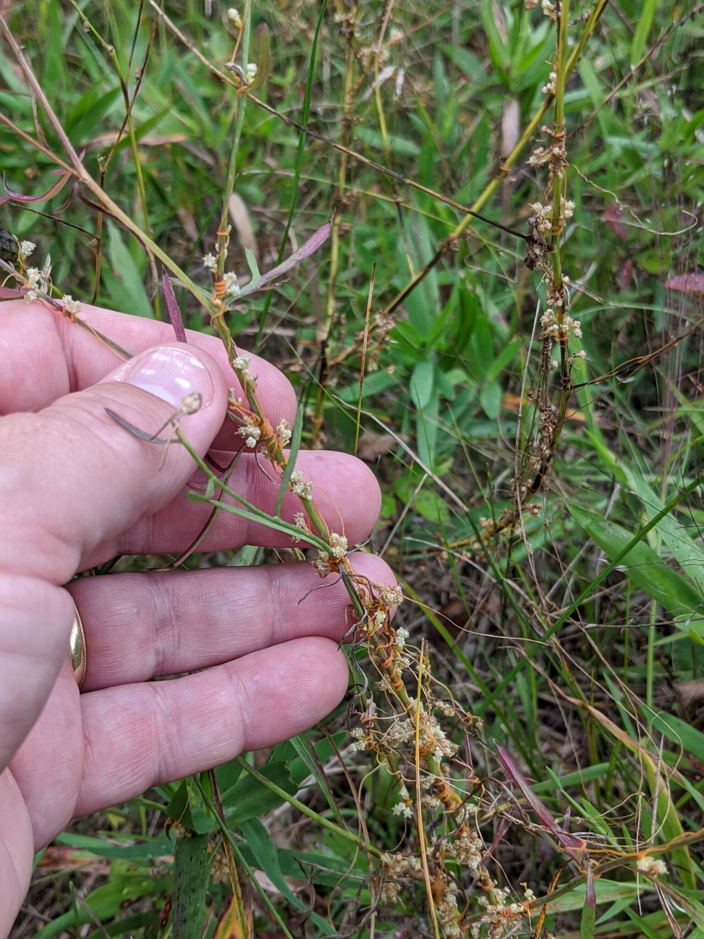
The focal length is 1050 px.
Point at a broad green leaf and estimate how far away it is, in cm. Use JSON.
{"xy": [118, 849], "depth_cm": 23.9}
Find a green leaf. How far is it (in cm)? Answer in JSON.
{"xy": [316, 772], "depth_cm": 23.4}
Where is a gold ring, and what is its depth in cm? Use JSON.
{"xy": [78, 647], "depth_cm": 24.6}
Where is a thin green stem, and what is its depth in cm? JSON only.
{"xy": [308, 809], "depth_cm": 22.3}
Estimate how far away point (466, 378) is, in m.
0.301
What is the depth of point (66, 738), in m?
0.234
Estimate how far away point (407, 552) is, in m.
0.302
